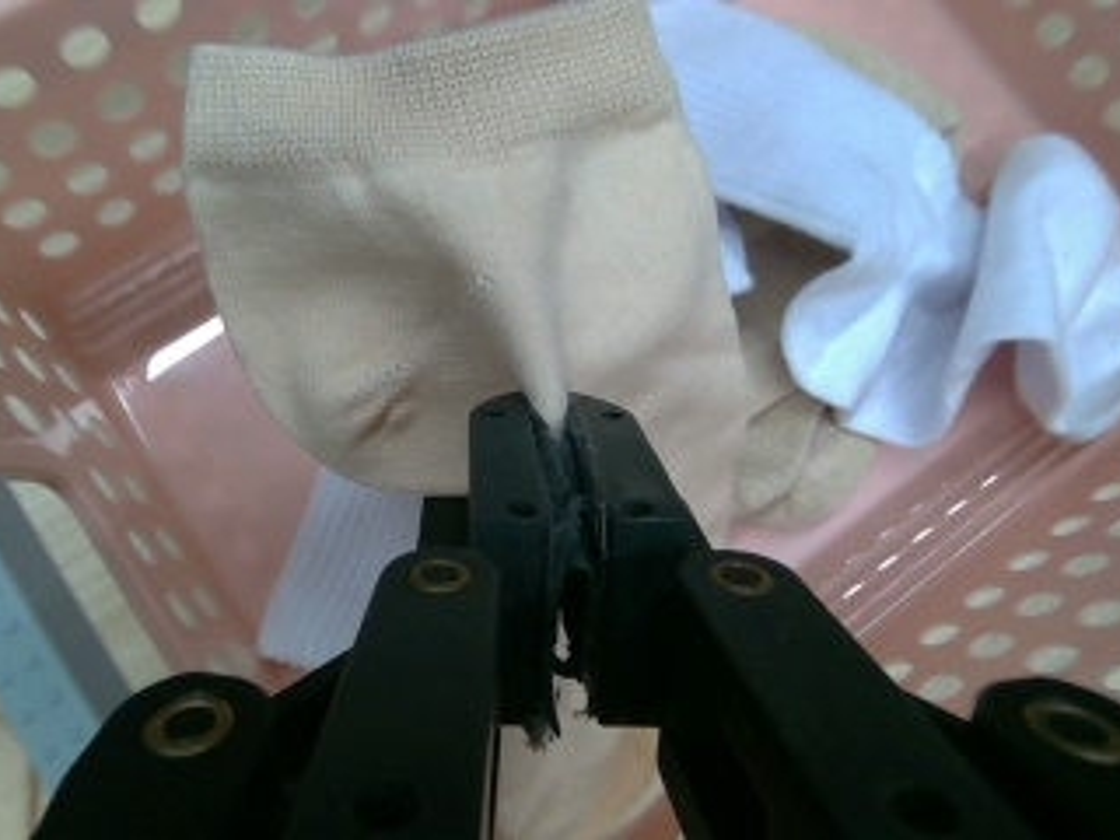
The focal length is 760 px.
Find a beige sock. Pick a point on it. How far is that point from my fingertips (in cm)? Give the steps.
Where the fingertips would meet: at (548, 463), depth: about 11.2 cm
Beige sock: at (456, 215), depth: about 10.8 cm
Ahead = object depth - fingertip depth = 10.8 - 11.2 = -0.4 cm
Right of the fingertips: about -1.3 cm
Down from the fingertips: about -3.6 cm
Total distance = sqrt(ahead^2 + right^2 + down^2) = sqrt((-0.4)^2 + (-1.3)^2 + (-3.6)^2) = 3.8 cm
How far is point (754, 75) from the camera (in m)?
0.18
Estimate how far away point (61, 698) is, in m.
0.11
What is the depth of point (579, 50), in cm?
10.7
